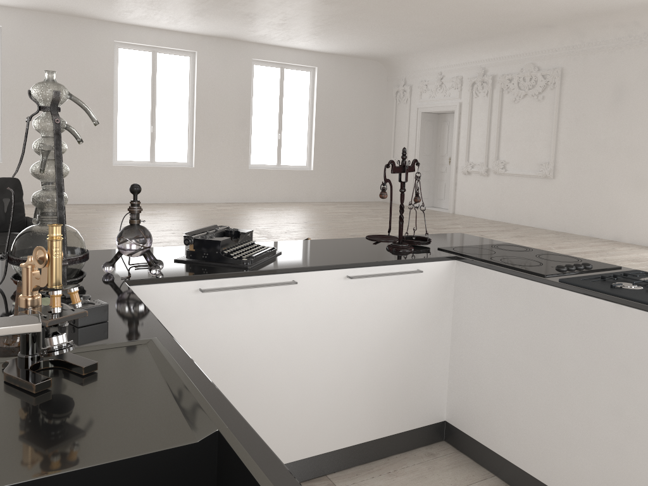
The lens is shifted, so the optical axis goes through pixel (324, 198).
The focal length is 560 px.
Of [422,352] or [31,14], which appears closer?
[422,352]

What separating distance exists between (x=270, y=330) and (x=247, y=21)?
9874 mm

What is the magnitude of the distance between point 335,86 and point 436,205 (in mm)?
4061

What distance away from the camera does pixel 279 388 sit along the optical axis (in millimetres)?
2159

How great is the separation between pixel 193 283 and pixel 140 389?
3.01 feet

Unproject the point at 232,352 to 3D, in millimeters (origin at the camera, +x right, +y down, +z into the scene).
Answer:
(-334, 563, 2046)

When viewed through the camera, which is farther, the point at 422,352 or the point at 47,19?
the point at 47,19

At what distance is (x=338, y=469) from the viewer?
7.69 feet

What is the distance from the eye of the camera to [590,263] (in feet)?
8.12

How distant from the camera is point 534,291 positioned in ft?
7.17

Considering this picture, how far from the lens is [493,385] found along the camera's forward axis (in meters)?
2.37

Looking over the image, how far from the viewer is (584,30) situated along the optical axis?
33.0 feet

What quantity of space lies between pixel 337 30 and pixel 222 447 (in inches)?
447

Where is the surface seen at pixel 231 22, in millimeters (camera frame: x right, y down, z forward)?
(-1861, -3528, 11227)

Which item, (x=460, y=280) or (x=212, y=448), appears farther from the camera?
(x=460, y=280)

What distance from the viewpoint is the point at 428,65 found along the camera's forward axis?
13.9m

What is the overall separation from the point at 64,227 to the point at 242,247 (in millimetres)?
788

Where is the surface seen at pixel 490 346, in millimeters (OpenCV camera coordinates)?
(709, 631, 2380)

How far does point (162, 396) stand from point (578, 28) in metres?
10.9

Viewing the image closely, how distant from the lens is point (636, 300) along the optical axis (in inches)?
73.2

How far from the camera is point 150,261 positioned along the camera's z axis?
75.0 inches

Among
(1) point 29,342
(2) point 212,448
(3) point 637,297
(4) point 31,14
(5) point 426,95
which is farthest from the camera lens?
(5) point 426,95

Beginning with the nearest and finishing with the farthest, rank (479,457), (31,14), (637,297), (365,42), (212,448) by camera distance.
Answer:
1. (212,448)
2. (637,297)
3. (479,457)
4. (31,14)
5. (365,42)
